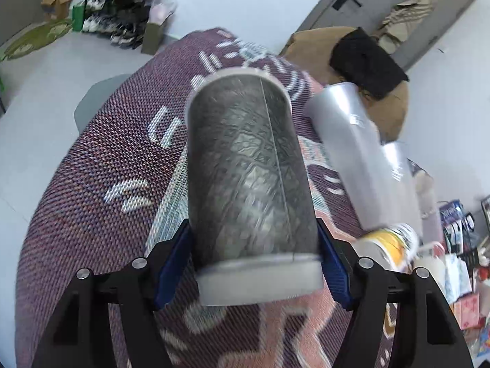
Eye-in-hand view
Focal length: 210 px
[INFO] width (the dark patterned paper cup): 64 mm.
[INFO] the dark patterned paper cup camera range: 88 mm.
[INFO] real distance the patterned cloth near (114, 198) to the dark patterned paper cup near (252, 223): 100 mm.
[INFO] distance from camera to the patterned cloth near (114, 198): 120 mm.
